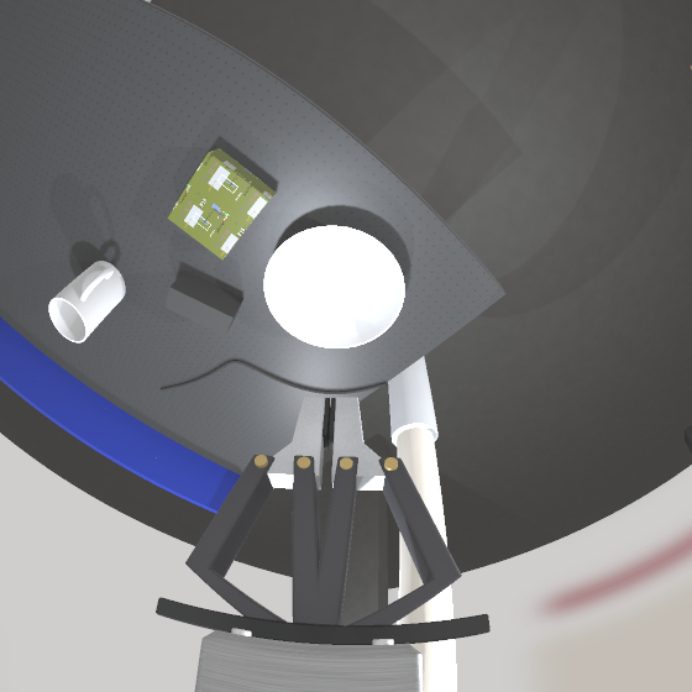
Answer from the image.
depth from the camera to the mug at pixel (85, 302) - 36.1 cm.
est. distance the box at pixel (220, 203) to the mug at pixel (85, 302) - 23.8 cm.
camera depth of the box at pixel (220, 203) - 33.7 cm.
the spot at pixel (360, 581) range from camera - 117.5 cm.
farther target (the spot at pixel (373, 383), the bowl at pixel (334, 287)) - The spot at pixel (373, 383).
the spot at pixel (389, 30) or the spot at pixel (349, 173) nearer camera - The spot at pixel (349, 173).
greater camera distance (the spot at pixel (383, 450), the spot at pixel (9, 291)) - The spot at pixel (383, 450).
